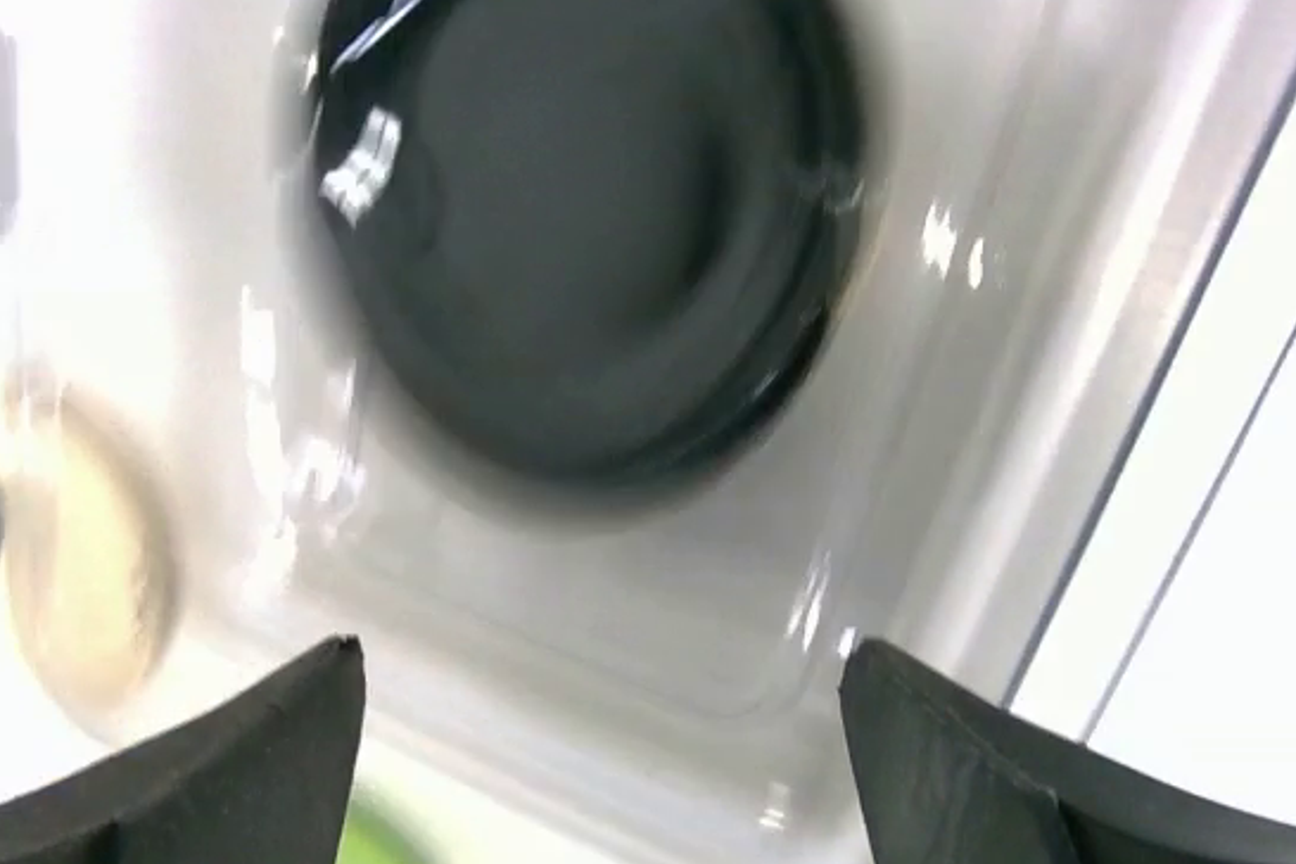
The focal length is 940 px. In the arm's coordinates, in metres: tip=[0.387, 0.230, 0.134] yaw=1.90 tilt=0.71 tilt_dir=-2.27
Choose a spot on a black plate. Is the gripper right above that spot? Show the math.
Black plate: at (582, 205)
Spot straight below the gripper: (804, 476)
Error right in the picture ≈ -0.052 m
Error up in the picture ≈ 0.076 m
Picture right, in the arm's axes = (cos(yaw), sin(yaw)) = (cos(1.90), sin(1.90)) = (-0.323, 0.946)
Picture up, in the arm's axes = (-sin(yaw), cos(yaw)) = (-0.946, -0.323)
Move = error right * picture right + error up * picture up = -0.052 * (-0.323, 0.946) + 0.076 * (-0.946, -0.323) = (-0.055, -0.074) m
Target = tip + move = (0.387, 0.230) + (-0.055, -0.074) = (0.332, 0.156) m
Distance to move = sqrt((-0.055)^2 + (-0.074)^2) = 0.092 m
Lined up (within 0.02 m)? 0.092 >= 0.02, so no
